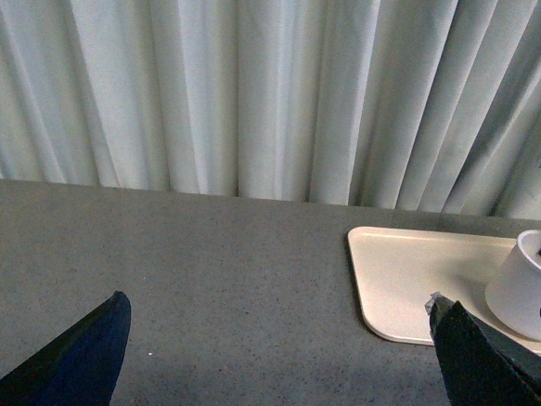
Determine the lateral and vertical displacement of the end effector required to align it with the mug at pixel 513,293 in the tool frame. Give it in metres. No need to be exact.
0.26 m right / 0.17 m down
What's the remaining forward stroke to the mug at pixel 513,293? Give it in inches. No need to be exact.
about 8 in
